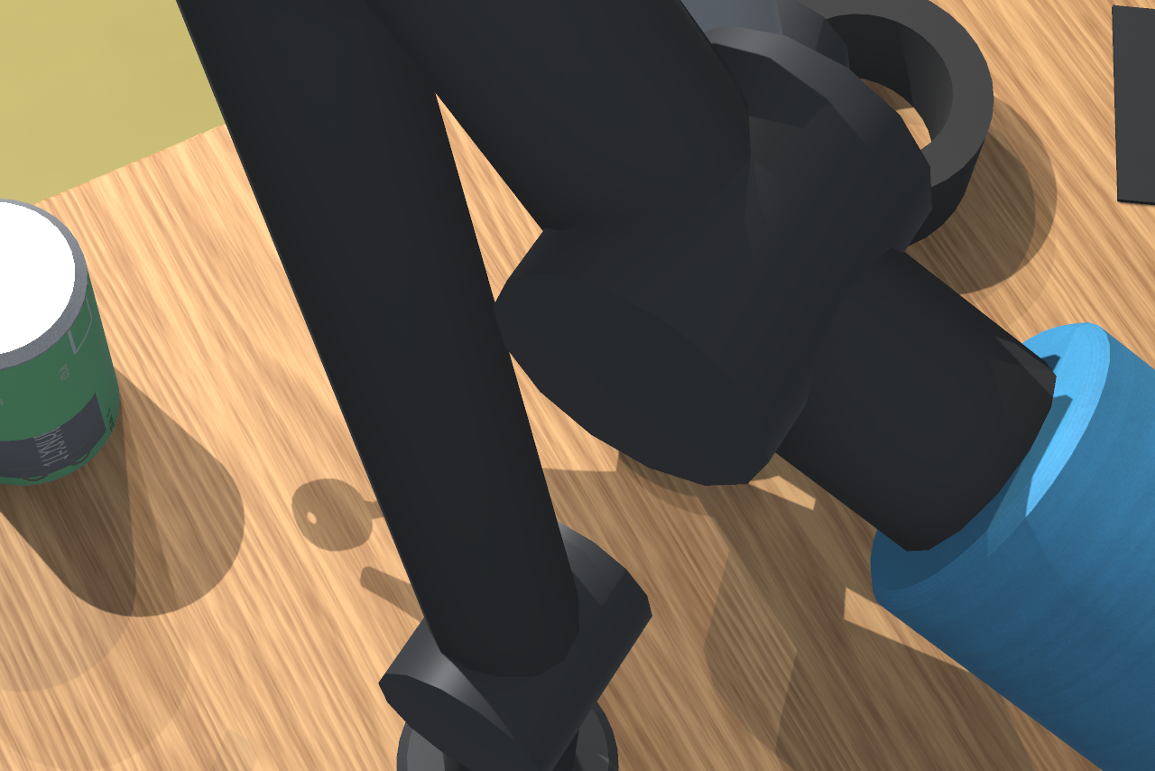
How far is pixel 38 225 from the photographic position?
91.0 cm

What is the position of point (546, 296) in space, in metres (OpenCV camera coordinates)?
(-0.006, -0.017, 0.468)

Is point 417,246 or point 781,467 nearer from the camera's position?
point 417,246

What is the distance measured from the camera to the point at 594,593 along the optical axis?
30.69 inches

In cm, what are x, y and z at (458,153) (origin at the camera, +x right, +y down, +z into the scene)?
(-5.2, -10.2, 106.3)

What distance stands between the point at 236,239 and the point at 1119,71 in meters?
0.406

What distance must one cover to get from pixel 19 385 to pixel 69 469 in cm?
8.1

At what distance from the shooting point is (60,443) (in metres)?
0.954

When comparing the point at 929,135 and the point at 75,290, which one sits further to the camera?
the point at 929,135

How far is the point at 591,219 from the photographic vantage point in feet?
1.522

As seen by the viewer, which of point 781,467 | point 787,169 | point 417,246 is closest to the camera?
point 787,169

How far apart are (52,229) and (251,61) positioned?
1.350 ft

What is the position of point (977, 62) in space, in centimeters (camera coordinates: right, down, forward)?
(17.3, -13.9, 104.0)

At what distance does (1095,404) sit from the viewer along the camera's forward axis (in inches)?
18.69

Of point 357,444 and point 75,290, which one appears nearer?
point 357,444

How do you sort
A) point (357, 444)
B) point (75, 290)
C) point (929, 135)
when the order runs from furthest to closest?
point (929, 135), point (75, 290), point (357, 444)

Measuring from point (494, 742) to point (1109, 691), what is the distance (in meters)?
0.321

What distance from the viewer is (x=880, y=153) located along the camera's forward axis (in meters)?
0.476

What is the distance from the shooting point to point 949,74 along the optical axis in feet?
3.401

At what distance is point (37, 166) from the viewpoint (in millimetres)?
1746

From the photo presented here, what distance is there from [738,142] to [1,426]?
1.741ft

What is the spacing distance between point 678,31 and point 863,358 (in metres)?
0.074

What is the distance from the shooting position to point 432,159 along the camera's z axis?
0.569 metres
